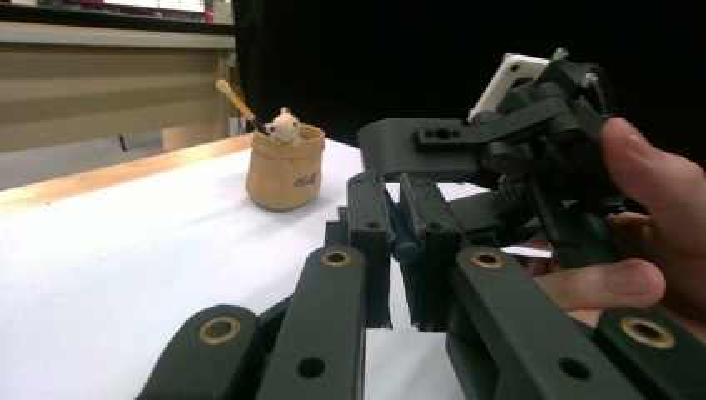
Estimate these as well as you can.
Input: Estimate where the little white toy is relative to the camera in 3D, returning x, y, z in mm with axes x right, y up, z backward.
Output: [-64, 66, -342]
